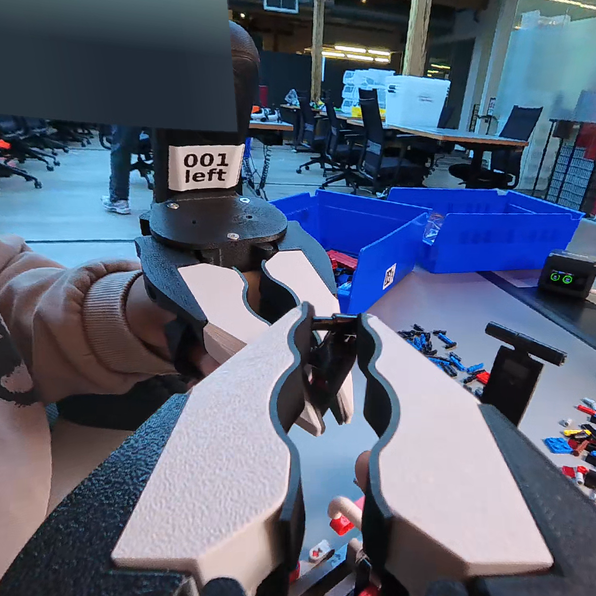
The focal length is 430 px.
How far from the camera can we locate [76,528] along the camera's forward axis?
67 mm

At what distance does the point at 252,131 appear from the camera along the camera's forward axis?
311.8 cm

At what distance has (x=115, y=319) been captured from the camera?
0.300 m

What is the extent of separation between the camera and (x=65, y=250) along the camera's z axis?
2960 mm

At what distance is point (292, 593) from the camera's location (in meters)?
0.213

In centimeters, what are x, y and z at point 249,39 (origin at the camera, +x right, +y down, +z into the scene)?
(-1.9, -11.2, 21.2)

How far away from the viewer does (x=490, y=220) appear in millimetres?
692

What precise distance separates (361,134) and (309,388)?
5.133 m

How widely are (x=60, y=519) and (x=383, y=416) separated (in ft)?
0.216

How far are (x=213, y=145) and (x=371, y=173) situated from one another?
12.251ft

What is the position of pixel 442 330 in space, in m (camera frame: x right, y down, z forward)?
(0.186, 0.044, 0.528)

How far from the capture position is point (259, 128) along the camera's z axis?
9.986 feet

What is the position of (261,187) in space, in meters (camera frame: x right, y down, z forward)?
(-0.316, -1.023, 4.435)

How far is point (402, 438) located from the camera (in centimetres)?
8.0

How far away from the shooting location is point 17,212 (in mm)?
3739
